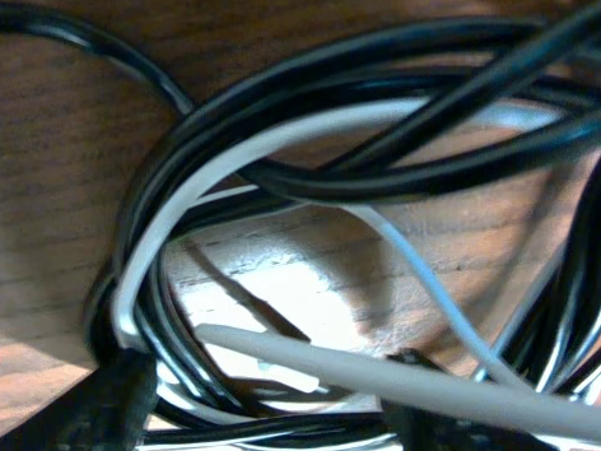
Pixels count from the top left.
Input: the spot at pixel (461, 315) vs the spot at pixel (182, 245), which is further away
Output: the spot at pixel (461, 315)
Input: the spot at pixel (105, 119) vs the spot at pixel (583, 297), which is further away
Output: the spot at pixel (583, 297)
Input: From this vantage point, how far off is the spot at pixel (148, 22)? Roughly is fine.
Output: 6 cm
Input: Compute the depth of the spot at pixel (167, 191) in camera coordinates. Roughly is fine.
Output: 7 cm
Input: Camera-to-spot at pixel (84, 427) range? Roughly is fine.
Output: 6 cm
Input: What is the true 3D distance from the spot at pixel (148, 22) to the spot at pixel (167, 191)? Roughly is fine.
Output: 3 cm
